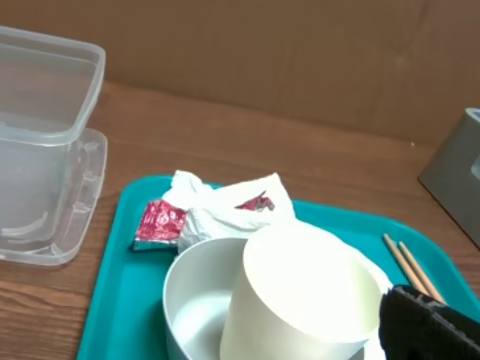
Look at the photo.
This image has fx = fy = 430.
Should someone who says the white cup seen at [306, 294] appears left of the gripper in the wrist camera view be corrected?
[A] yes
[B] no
[A]
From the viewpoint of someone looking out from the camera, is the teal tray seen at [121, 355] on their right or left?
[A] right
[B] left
[B]
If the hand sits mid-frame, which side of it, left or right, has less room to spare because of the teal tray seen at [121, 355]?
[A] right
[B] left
[B]
